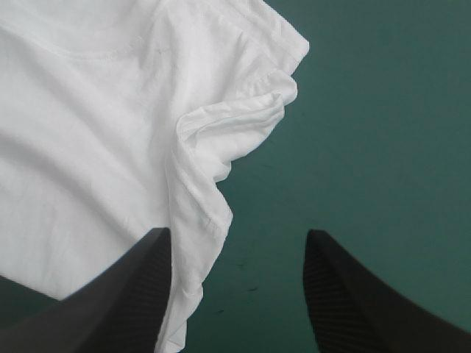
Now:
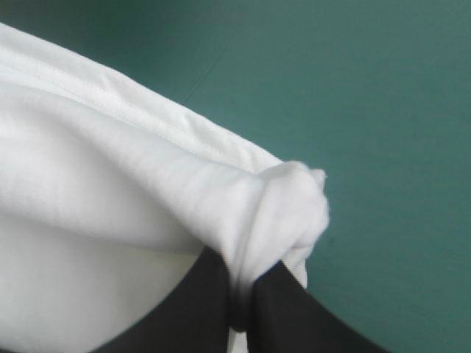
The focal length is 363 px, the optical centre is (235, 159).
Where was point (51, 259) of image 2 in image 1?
[145, 86]
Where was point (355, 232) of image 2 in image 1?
[318, 112]
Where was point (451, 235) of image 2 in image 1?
[372, 125]
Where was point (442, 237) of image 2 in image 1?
[367, 125]
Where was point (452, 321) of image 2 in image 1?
[360, 171]
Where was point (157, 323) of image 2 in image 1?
on the gripper
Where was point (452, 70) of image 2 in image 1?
[401, 28]
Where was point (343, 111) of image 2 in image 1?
[329, 39]
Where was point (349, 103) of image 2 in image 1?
[334, 35]
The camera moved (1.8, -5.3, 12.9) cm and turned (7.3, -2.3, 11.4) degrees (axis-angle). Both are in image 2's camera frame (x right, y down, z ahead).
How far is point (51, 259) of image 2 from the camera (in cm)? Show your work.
In image 1: (145, 86)
Lens distortion: small
With the camera's turn undone = (145, 86) rotated by (-7.3, 2.3, -11.4) degrees = (154, 151)
Shift in y = 151 - 259 = -108 px
Pixels from centre = 151 - 159 = -8 px
Depth = (focal length · move down - pixels from centre · move ahead) / shift = (363 · (-5.3) - (-8) · 12.9) / (-108) = (-1923.9 - (-103.2)) / (-108) = -1820.7 / (-108) = 16.9 cm
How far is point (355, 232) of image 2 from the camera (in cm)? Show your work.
In image 1: (318, 112)
Lens distortion: small
With the camera's turn undone = (318, 112) rotated by (-7.3, 2.3, -11.4) degrees = (326, 141)
Shift in y = 141 - 232 = -91 px
Pixels from centre = 141 - 159 = -18 px
Depth = (focal length · move down - pixels from centre · move ahead) / shift = (363 · (-5.3) - (-18) · 12.9) / (-91) = (-1923.9 - (-232.2)) / (-91) = -1691.7 / (-91) = 18.6 cm
